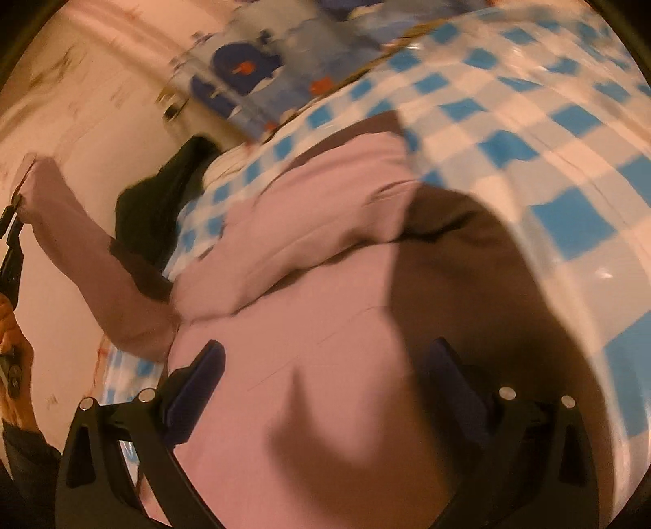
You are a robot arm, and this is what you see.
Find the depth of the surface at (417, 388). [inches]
About 4.3in

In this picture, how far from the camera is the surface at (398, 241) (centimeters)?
About 17.8cm

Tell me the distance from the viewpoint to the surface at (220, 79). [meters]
About 0.566m

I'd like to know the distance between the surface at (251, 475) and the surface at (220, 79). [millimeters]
About 927mm

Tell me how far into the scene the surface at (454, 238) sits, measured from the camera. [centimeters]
About 14.6cm

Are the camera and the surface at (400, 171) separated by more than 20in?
Nope

